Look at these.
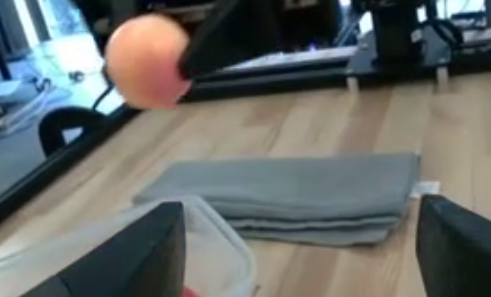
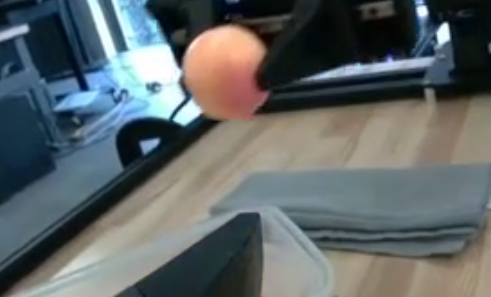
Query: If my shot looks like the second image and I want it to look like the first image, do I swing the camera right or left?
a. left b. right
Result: b. right
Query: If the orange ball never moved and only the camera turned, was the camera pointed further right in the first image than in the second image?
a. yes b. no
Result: a. yes
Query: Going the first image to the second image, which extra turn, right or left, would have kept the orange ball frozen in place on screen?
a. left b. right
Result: b. right
